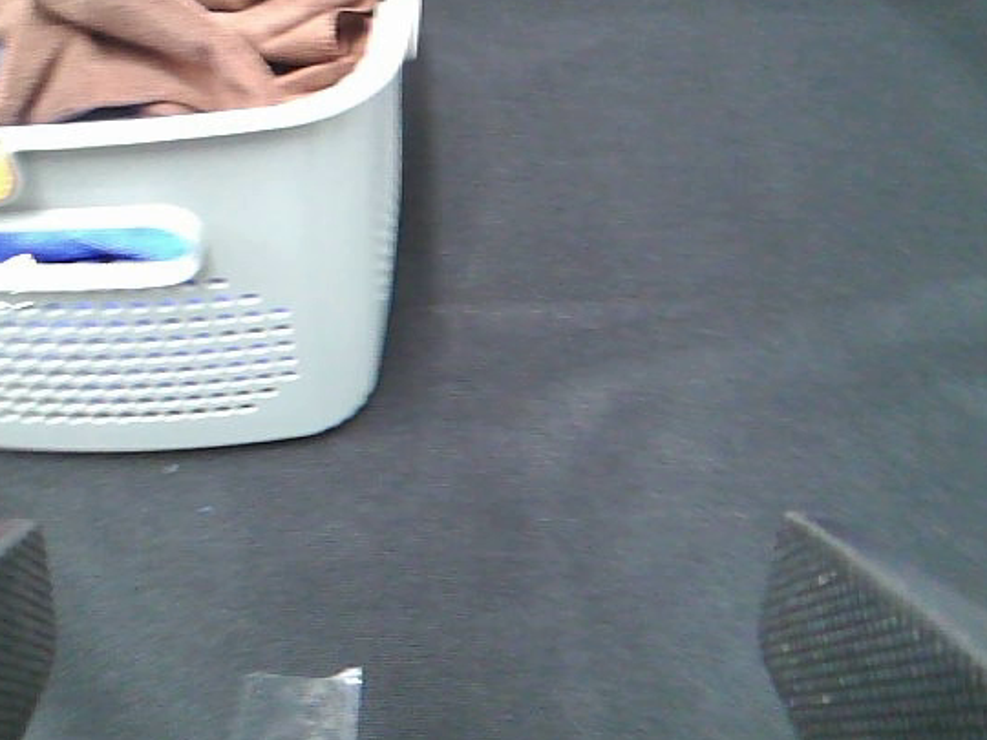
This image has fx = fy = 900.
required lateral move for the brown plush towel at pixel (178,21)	Left.
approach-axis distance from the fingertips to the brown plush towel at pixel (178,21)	375 millimeters.
